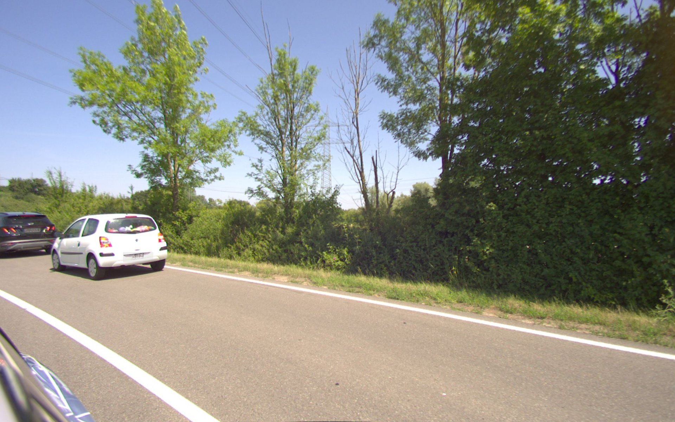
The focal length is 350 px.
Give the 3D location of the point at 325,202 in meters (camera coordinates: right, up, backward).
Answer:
(-0.23, 0.24, -11.12)

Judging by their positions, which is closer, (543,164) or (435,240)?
(543,164)

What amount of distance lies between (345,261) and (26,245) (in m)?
11.7

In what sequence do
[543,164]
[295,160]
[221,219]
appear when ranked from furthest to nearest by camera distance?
[221,219] → [295,160] → [543,164]

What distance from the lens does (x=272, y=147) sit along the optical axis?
1182 cm

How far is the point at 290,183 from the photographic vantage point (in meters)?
10.7

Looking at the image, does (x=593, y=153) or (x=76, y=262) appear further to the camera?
(x=76, y=262)

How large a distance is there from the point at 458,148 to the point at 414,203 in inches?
75.7

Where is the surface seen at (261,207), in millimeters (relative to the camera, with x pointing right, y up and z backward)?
(-2890, 104, -14364)

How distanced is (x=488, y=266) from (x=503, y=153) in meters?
2.14

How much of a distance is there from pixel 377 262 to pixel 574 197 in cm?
402

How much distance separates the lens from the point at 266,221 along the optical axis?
13787 millimetres

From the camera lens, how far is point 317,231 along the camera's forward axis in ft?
33.2

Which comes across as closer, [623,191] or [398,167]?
[623,191]

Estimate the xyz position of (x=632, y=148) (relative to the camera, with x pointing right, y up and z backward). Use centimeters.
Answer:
(478, 95, -558)

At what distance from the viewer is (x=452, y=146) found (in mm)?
7795

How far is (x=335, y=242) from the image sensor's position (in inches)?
390

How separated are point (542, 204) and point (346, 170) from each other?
219 inches

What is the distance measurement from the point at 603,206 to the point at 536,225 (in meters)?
1.03

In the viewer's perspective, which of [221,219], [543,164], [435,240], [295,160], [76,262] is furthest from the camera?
[221,219]

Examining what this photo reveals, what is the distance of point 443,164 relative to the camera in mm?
7932

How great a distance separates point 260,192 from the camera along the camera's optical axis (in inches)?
461

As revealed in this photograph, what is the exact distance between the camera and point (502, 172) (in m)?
7.04
